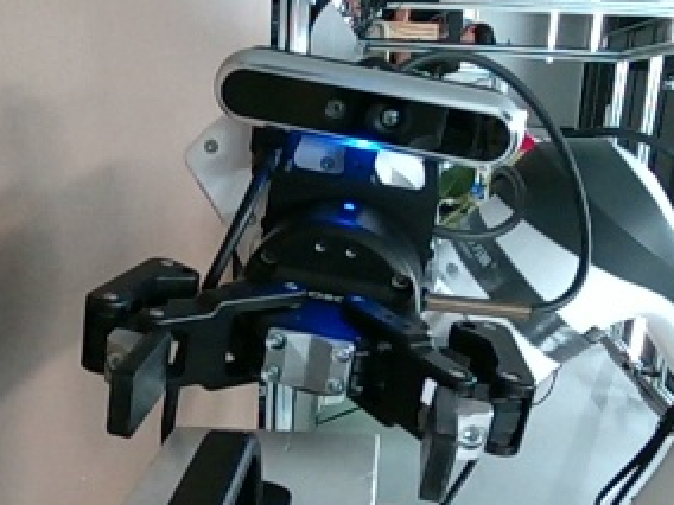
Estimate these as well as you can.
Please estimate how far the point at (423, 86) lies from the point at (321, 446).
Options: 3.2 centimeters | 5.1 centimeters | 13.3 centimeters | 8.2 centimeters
13.3 centimeters

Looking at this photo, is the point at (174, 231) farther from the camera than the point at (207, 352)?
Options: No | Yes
Yes

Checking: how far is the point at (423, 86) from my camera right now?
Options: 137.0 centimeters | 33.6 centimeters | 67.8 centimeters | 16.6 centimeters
33.6 centimeters

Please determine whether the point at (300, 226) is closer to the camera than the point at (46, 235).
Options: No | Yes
Yes

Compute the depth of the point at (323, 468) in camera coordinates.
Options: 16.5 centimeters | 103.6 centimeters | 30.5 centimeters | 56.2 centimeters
30.5 centimeters

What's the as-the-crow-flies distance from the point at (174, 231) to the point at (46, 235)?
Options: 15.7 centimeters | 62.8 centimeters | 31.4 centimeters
31.4 centimeters

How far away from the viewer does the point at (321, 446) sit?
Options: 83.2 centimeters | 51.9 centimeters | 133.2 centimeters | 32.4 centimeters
32.4 centimeters

